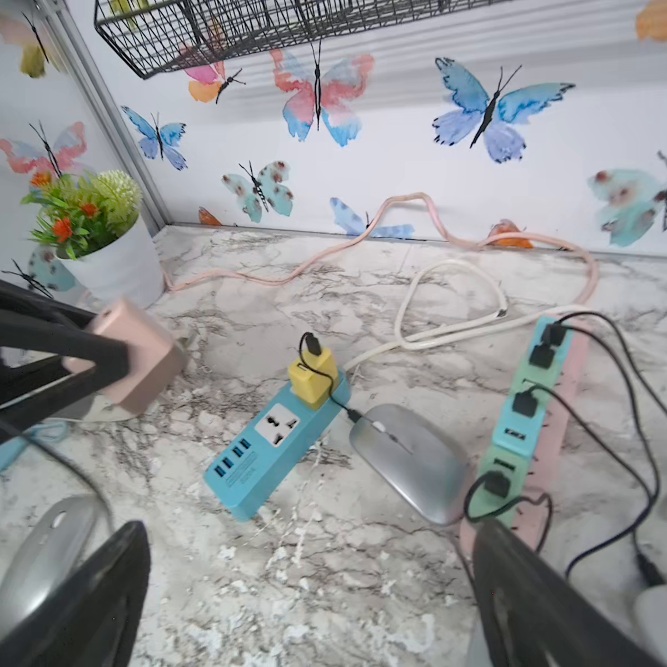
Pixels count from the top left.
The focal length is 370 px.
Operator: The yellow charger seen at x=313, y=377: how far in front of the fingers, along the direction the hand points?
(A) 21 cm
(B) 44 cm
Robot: (A)
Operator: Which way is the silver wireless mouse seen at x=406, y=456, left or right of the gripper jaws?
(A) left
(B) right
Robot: (B)
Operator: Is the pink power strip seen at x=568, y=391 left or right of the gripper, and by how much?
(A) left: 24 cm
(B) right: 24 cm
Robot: (B)
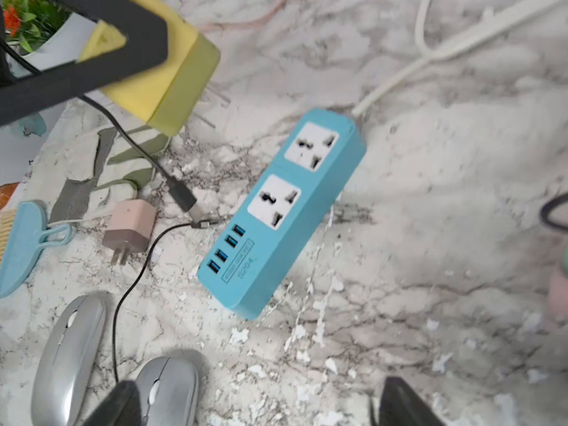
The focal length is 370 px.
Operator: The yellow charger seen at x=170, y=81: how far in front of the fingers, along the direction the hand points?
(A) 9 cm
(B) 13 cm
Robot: (A)
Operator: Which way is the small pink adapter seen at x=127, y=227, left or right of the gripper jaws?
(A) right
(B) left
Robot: (B)
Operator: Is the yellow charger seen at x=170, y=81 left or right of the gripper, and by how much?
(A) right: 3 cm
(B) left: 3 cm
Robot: (B)
